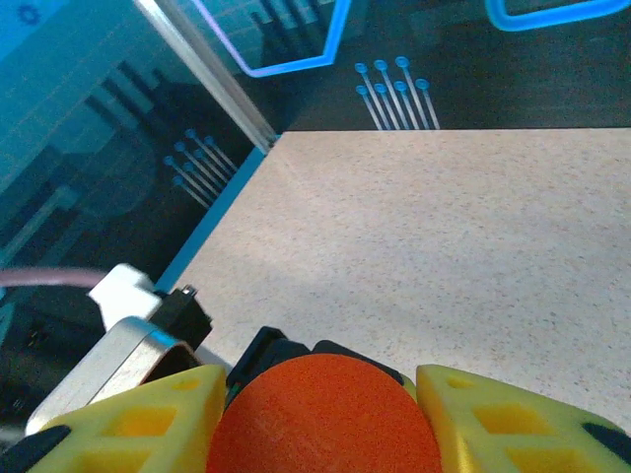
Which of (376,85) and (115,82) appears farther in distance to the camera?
(115,82)

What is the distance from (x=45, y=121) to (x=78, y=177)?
98mm

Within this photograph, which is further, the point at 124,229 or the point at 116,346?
the point at 124,229

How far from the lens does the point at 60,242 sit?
2.145 feet

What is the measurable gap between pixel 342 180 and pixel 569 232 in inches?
13.72

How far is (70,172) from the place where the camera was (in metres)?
0.647

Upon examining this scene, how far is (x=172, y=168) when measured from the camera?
0.773 meters

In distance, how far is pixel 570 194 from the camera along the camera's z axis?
1.433 ft

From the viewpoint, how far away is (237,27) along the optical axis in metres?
0.660

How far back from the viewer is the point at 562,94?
456mm

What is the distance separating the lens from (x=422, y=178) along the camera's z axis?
1.859ft

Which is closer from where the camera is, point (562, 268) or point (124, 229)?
point (562, 268)

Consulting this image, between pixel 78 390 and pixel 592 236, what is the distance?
18.14 inches

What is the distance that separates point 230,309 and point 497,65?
508 mm

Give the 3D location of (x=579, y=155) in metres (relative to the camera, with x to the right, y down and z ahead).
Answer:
(0.316, -0.103, 0.459)

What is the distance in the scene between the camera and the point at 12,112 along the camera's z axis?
0.579 meters

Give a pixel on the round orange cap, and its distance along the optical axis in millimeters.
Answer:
[320,414], 80 millimeters

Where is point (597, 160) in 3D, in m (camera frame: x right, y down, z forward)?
(0.327, -0.093, 0.444)
